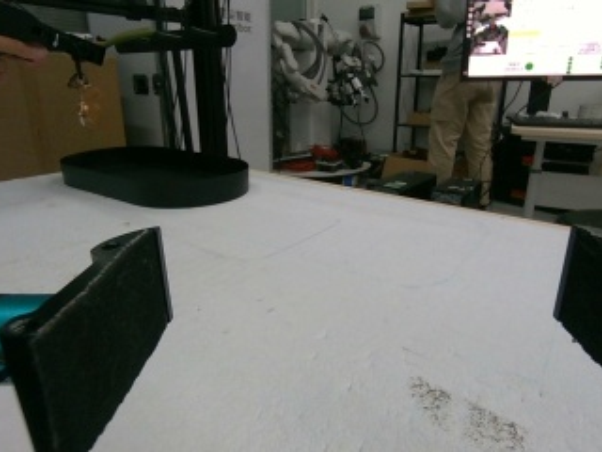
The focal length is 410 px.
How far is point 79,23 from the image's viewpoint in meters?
2.45

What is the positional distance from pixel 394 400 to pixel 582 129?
1.39 metres

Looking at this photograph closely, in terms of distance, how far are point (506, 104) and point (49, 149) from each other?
2662 millimetres

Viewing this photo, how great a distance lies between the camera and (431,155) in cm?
226.1

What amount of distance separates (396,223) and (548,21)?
1457 millimetres

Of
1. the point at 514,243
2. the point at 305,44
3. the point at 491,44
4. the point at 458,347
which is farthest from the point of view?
the point at 305,44

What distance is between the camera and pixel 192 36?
1.651 feet

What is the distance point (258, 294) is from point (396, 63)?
3.35 metres

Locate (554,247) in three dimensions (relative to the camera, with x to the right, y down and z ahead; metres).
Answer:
(0.218, 0.019, 0.341)

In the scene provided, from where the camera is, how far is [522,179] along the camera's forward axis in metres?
2.50

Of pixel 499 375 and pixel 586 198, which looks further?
pixel 586 198

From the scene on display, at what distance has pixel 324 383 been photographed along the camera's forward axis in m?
0.19

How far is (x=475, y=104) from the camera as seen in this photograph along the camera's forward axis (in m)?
2.12

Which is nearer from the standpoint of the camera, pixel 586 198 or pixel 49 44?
pixel 49 44

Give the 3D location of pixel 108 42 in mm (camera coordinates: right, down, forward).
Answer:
(-279, -266, 601)

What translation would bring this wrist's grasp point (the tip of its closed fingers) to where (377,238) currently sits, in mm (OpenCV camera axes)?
(56, 5, 256)

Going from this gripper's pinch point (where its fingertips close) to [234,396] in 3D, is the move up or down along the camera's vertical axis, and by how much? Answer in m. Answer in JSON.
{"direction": "down", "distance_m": 0.071}

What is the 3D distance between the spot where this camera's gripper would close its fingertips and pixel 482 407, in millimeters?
117

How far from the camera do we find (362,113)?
344.1 centimetres

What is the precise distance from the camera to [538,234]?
37.0 cm

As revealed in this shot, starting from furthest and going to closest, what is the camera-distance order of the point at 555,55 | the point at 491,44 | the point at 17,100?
the point at 17,100 > the point at 491,44 > the point at 555,55

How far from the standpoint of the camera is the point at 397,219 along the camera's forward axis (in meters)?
0.42

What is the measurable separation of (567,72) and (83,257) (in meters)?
1.67

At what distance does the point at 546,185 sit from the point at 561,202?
3.71 inches

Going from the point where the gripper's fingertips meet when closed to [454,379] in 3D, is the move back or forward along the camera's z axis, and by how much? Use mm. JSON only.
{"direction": "forward", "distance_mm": 80}

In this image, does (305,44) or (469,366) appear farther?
(305,44)

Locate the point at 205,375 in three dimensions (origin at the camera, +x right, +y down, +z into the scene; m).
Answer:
(-0.046, 0.072, 0.199)
